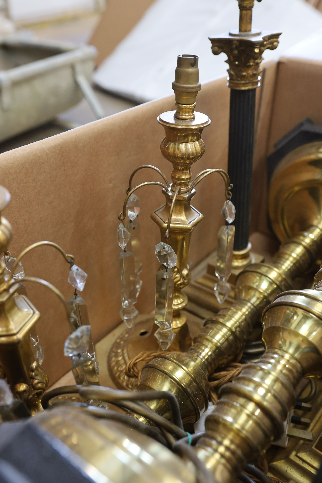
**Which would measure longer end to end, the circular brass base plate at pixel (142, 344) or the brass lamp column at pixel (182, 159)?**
brass lamp column

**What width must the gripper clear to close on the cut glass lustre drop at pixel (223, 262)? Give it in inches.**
0.7

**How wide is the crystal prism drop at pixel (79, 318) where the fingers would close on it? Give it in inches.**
0.7

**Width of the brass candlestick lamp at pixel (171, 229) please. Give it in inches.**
4.7

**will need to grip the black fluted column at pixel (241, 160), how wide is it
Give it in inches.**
1.2

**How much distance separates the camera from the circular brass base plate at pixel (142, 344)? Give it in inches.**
33.3

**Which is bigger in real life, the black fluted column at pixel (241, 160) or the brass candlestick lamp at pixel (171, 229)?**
brass candlestick lamp

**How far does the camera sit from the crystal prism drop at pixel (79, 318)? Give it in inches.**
25.3

